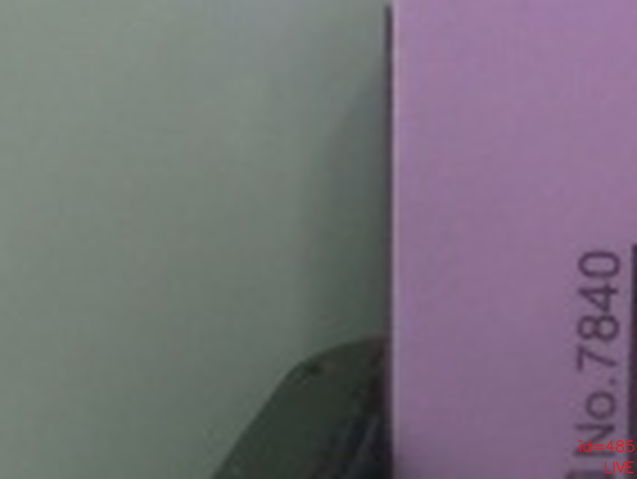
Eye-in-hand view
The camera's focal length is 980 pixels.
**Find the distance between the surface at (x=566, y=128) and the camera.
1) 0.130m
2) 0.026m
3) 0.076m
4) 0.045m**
3

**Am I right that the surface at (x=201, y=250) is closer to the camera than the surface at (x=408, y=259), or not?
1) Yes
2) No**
2

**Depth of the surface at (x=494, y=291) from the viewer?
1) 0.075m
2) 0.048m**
1

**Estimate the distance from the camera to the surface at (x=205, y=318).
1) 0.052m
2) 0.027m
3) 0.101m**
3

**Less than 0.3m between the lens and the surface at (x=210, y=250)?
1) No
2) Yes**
2

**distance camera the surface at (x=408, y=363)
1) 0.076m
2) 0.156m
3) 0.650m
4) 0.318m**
1

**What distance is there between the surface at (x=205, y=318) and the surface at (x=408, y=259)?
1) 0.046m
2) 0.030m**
2

